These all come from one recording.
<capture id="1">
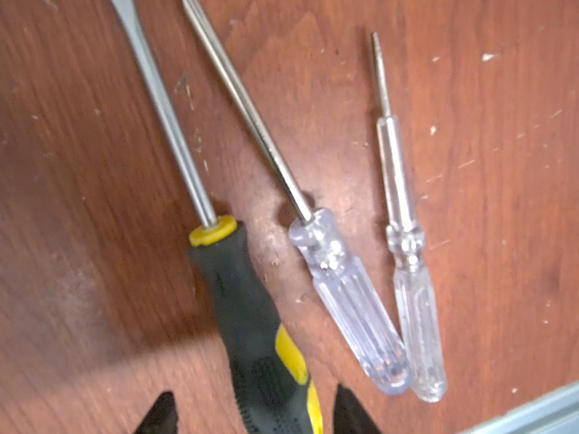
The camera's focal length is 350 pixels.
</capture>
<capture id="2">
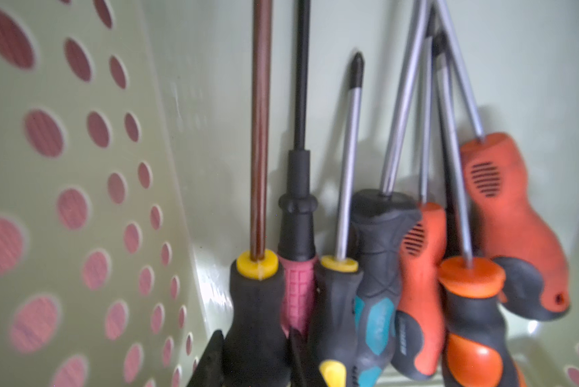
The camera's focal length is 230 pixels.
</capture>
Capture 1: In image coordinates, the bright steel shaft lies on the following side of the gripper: left.
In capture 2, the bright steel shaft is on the right.
